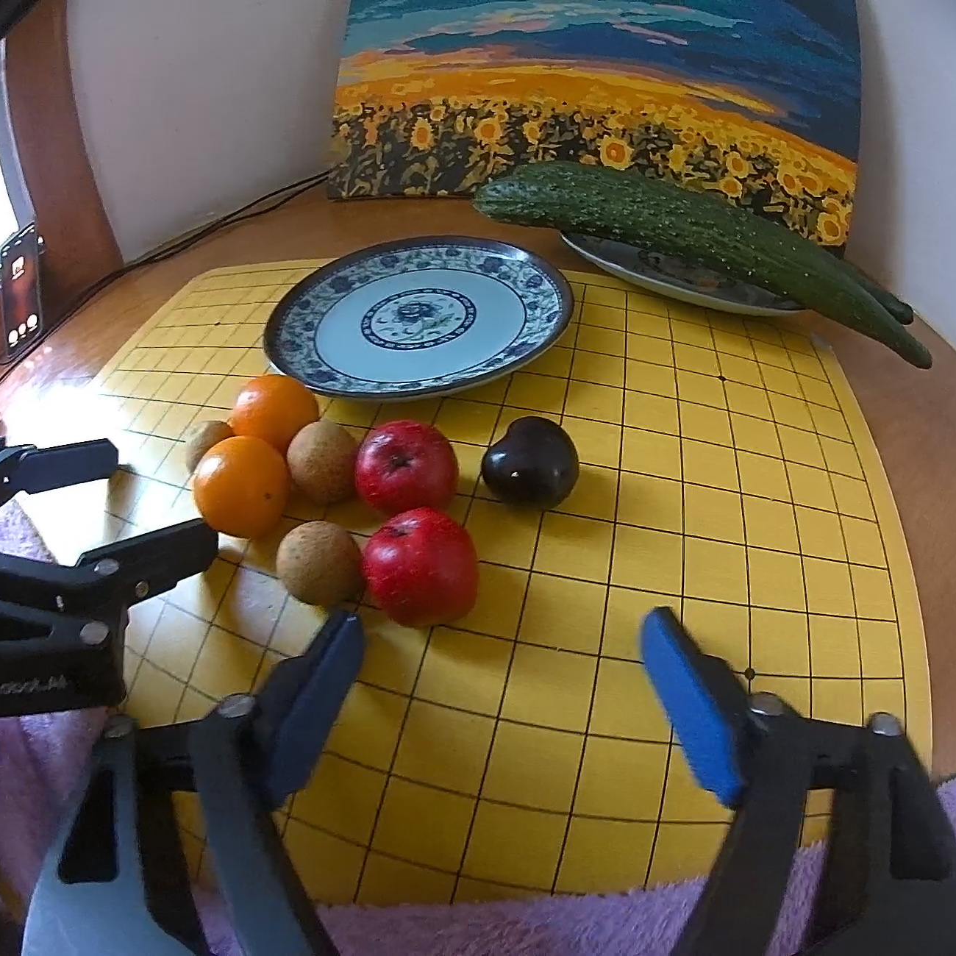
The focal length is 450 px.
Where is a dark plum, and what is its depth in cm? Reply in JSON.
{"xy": [530, 462], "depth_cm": 12.9}
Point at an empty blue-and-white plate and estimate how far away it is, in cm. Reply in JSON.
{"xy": [420, 320], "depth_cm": 20.3}
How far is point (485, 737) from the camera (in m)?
0.10
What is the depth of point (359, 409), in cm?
17.3
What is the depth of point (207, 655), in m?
0.11
